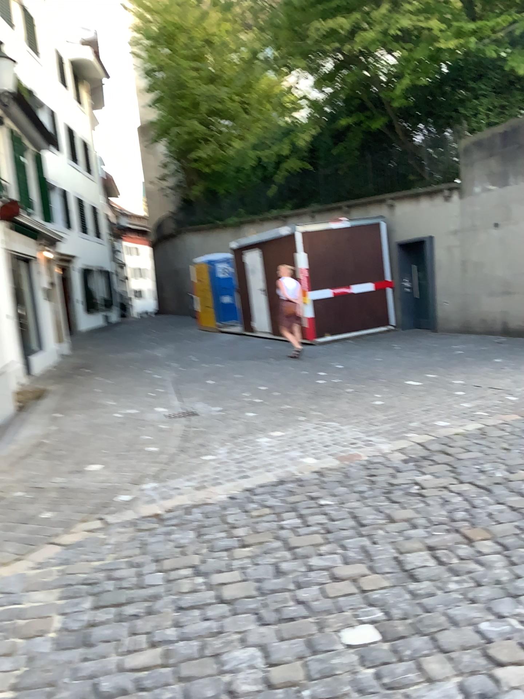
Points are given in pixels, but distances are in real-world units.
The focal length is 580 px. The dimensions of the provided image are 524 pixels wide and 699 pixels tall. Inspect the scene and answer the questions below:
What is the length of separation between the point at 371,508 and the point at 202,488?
1298mm

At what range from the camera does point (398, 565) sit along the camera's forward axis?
8.93 feet

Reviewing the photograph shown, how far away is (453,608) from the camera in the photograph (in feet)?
7.59

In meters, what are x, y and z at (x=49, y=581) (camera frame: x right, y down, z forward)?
(-1.08, 1.22, 2.96)

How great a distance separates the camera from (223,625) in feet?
7.84

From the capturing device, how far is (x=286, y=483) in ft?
13.5

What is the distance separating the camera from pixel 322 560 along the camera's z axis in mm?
2873

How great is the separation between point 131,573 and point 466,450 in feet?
8.60

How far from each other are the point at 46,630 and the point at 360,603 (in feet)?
4.46

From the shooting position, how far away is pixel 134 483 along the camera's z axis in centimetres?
443

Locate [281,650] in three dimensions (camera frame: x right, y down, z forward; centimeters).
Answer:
(8, 116, 219)

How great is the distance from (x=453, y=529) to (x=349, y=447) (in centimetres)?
177

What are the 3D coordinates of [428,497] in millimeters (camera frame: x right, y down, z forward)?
(1017, 940, 3523)

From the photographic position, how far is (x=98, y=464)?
16.3 feet

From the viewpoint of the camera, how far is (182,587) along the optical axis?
2.74 meters

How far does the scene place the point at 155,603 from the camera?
2.62 m
